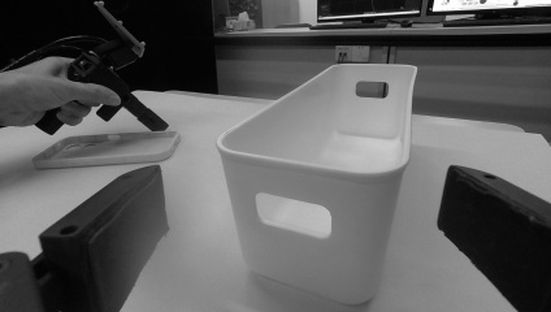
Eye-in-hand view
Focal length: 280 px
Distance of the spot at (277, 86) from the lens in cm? The depth is 172.0cm.
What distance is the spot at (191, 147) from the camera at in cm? It's 38.5cm away.
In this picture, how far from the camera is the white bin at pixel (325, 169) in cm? Looks like 12.2cm.
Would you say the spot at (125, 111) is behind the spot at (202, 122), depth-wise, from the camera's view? Yes
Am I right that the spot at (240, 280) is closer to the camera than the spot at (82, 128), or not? Yes
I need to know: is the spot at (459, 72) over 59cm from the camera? Yes
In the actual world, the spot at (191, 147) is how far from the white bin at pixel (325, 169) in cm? roughly 29.6cm
